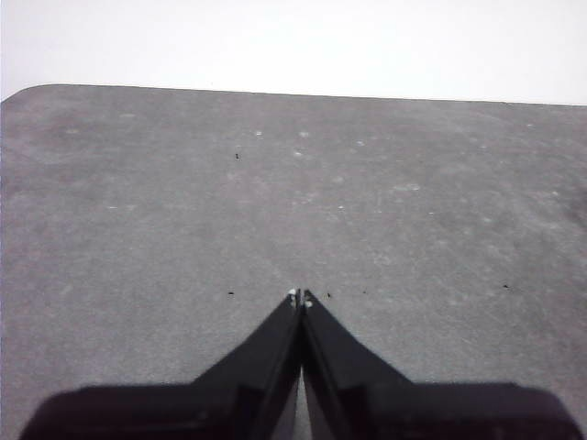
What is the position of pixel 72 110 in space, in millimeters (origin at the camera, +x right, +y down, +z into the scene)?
(-335, -163, 618)

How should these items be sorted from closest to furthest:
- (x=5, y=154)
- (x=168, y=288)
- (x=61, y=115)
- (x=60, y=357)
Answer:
(x=60, y=357), (x=168, y=288), (x=5, y=154), (x=61, y=115)

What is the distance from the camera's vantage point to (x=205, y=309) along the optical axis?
29.9 cm

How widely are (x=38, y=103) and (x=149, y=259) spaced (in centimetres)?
45.3

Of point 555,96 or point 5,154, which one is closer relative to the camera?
point 5,154

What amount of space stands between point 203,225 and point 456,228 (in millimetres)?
247

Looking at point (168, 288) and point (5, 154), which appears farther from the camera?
point (5, 154)

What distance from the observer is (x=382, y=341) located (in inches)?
11.25

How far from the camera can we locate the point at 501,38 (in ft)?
2.46

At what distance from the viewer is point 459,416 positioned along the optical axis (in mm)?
53

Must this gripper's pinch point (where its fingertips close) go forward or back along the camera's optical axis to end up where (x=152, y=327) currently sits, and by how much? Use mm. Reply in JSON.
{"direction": "forward", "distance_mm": 149}

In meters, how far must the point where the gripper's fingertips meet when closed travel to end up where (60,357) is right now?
0.20

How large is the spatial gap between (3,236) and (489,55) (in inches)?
31.08

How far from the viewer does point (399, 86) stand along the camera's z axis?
78.2 centimetres

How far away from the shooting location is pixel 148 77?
0.73 meters

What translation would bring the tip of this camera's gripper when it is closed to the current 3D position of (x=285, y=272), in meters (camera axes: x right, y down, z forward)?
(-0.012, 0.016, 0.208)

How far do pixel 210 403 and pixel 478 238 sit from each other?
0.40m

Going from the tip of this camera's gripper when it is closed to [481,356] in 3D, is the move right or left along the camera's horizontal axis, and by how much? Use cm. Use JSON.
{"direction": "right", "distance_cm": 12.2}

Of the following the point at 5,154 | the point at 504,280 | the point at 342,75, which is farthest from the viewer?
the point at 342,75

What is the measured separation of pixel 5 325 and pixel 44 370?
53 millimetres

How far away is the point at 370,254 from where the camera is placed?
0.37 meters

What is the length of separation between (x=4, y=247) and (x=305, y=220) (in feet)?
0.85

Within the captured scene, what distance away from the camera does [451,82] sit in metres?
0.79

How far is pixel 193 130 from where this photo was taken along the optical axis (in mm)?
587

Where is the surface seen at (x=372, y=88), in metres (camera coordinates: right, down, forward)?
(0.136, -0.248, 0.780)

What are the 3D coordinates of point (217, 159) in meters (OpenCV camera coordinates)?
(-0.101, -0.075, 0.511)

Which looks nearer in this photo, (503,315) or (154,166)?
(503,315)
